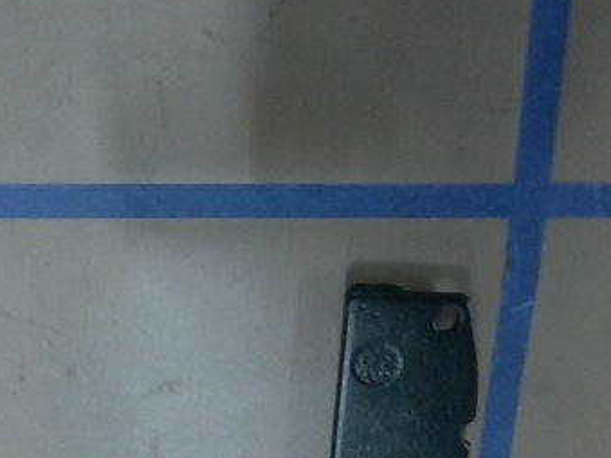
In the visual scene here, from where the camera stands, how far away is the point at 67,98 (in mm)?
220

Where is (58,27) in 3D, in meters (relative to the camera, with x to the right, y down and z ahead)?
(-0.063, -0.051, 0.215)

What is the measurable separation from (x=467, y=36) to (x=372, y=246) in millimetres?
60

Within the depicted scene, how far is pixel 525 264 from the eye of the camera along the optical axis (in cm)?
24.7

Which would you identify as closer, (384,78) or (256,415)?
(384,78)

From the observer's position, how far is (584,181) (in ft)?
0.788

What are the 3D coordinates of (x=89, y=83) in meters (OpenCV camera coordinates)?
(-0.057, -0.038, 0.220)

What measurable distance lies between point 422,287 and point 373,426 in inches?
1.73

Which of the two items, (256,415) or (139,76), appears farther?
(256,415)

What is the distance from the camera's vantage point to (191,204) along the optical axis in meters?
0.232

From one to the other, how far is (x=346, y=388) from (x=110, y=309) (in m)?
0.073

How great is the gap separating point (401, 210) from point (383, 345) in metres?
0.039

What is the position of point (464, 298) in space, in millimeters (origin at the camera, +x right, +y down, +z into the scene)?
(44, 20, 239)

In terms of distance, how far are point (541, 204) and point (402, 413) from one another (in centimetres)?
7.1

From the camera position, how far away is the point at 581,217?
0.798 feet

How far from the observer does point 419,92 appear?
228 mm

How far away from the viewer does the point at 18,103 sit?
0.220 m

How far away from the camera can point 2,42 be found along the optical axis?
0.704ft

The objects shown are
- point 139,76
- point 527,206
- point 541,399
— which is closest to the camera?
point 139,76

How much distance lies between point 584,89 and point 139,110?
117 millimetres

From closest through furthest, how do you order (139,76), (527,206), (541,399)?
(139,76), (527,206), (541,399)

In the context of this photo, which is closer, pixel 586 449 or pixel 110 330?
pixel 110 330

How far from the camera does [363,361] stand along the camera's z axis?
242 millimetres
